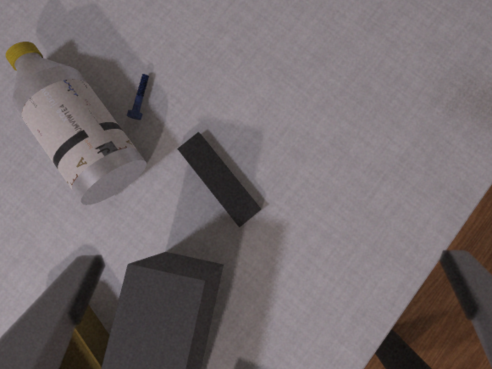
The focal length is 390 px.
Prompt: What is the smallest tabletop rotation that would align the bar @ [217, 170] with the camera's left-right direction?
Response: 51°

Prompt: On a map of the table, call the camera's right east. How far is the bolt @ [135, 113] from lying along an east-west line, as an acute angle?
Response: 77°

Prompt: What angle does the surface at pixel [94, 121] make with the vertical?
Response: 46°

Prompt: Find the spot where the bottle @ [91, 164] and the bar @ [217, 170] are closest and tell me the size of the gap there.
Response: 3.3 cm

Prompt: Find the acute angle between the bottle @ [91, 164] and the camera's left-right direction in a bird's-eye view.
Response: 52°

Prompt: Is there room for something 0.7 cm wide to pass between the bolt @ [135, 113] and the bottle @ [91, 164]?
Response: Yes

